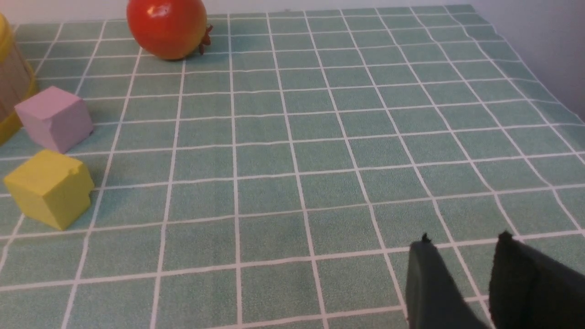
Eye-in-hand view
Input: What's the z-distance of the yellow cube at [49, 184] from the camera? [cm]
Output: about 26.3 centimeters
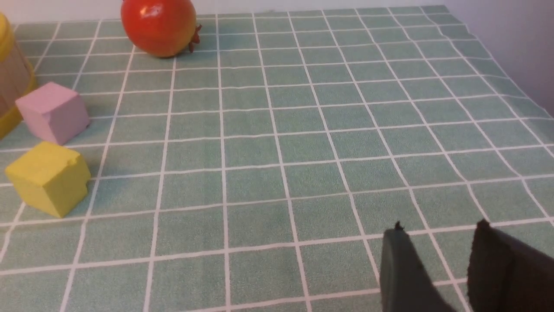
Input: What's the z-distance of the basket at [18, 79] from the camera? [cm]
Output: about 35.3 centimeters
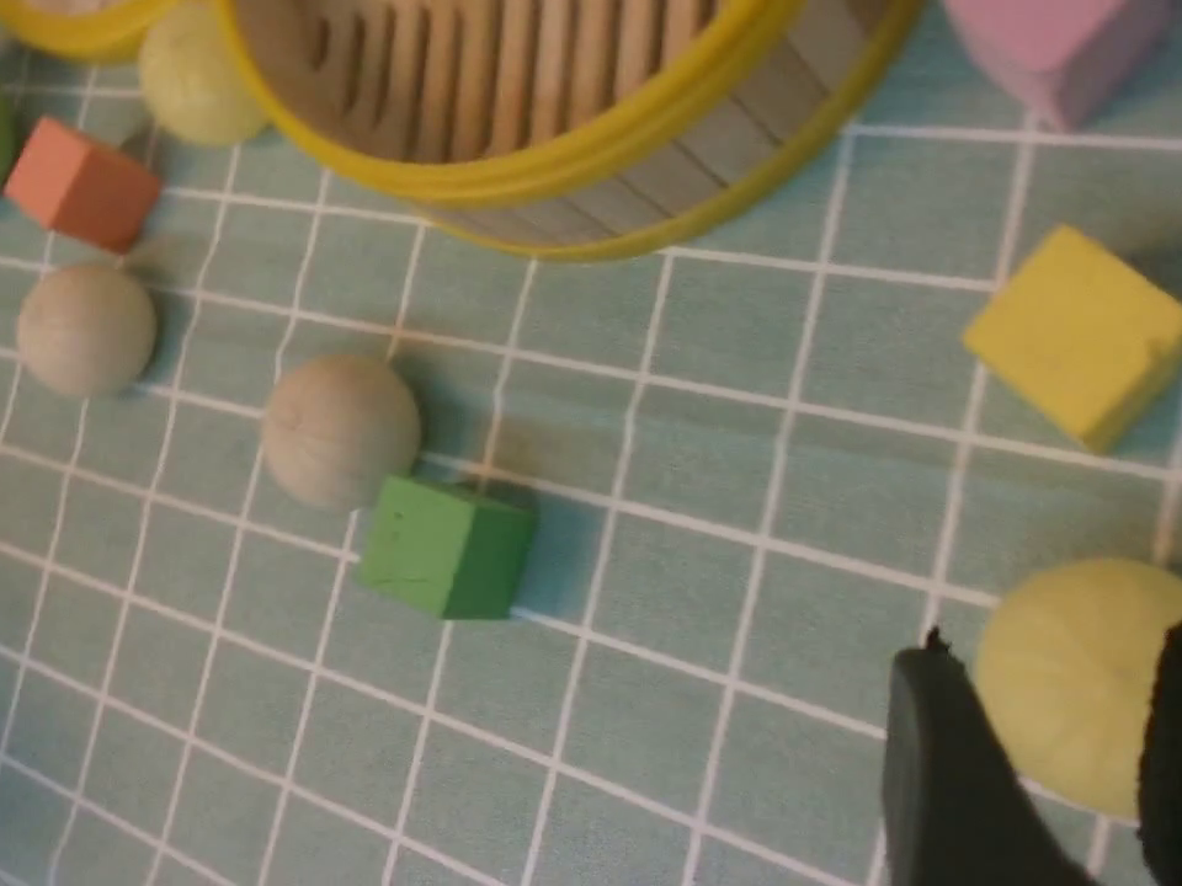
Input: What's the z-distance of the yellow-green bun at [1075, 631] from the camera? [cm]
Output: about 23.7 centimeters
